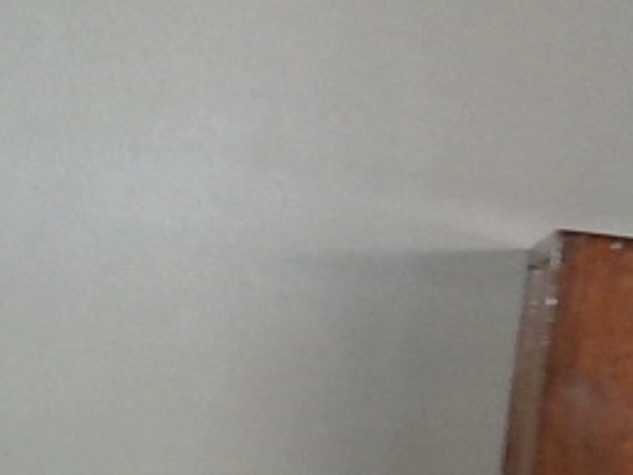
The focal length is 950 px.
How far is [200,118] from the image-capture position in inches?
24.85

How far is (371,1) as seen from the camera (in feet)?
2.023

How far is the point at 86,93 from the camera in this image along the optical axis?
64.5cm

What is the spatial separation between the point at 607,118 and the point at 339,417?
257 mm

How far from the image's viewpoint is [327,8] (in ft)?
2.038

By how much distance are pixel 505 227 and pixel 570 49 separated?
4.80 inches

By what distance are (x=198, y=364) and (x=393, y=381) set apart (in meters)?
0.127

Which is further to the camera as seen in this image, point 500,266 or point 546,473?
point 500,266

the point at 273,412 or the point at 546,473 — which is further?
the point at 273,412

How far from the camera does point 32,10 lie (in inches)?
25.75

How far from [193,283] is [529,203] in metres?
0.223

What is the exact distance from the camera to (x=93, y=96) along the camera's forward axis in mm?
644

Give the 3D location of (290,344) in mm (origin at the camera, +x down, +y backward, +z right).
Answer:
(69, -613, -15)

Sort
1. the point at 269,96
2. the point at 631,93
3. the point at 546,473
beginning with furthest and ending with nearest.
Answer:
the point at 269,96 → the point at 631,93 → the point at 546,473

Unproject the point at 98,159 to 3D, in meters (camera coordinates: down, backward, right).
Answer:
(-0.051, -0.641, -0.142)

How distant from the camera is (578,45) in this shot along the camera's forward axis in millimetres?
593

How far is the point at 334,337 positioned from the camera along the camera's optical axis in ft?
1.997

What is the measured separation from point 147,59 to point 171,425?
24.0 cm

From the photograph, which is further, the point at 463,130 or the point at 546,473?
the point at 463,130

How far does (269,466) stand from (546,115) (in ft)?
0.941

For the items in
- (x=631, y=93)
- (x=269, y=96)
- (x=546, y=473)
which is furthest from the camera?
(x=269, y=96)

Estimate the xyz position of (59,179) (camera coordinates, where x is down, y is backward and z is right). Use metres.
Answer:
(-0.038, -0.645, -0.168)

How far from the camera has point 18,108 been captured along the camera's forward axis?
0.652 metres
